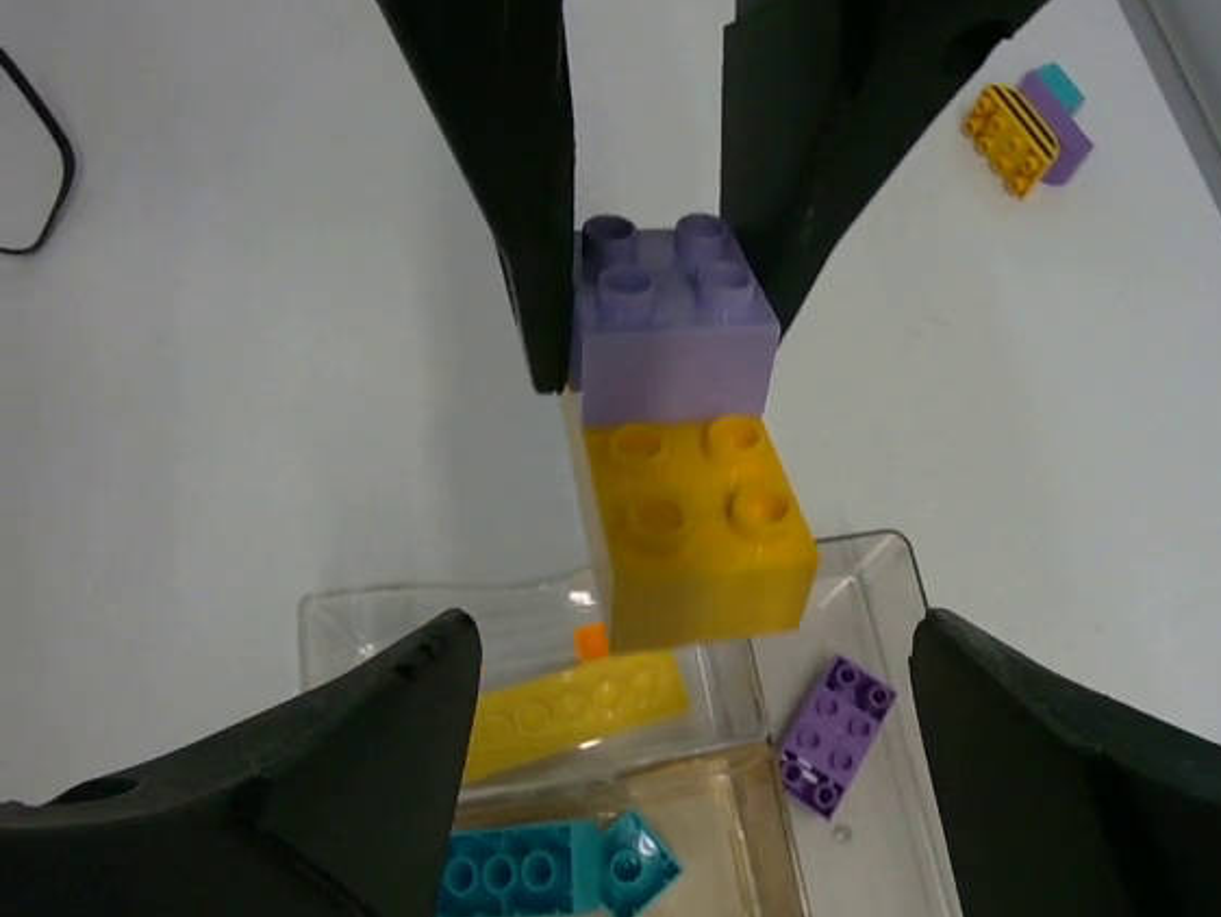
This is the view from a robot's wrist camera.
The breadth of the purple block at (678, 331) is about 3 cm.
